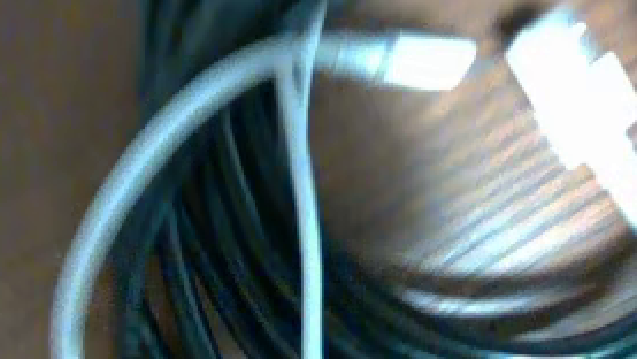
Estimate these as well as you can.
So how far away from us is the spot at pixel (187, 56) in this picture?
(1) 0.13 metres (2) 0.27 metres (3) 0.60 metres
1
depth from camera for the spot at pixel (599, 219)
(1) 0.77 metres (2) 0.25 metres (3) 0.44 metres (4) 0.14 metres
4
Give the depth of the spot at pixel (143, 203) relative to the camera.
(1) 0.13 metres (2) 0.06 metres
1
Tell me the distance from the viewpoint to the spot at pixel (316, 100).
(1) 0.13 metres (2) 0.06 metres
1
